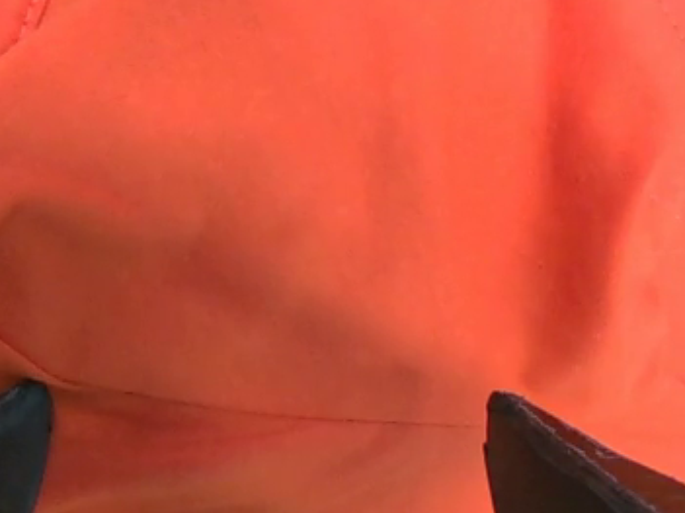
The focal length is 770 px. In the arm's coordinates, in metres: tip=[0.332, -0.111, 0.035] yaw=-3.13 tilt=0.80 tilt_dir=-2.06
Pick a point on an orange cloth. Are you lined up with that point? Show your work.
Orange cloth: at (332, 143)
Going straight down, the gripper lands at: (227, 380)
Gap right in the image ≈ 0.025 m
Gap up in the image ≈ 0.051 m
Image right, in the arm's axes = (cos(yaw), sin(yaw)) = (cos(-3.13), sin(-3.13)) = (-1.000, -0.012)
Image up, in the arm's axes = (-sin(yaw), cos(yaw)) = (0.012, -1.000)
Move = gap right × image right + gap up × image up = 0.025 × (-1.000, -0.012) + 0.051 × (0.012, -1.000) = (-0.024, -0.051) m
Goal = tip + move = (0.332, -0.111) + (-0.024, -0.051) = (0.308, -0.162) m
Length of the move = √((-0.024)² + (-0.051)²) = 0.056 m
Lined up (within 0.02 m)? 0.056 ≥ 0.02, so no
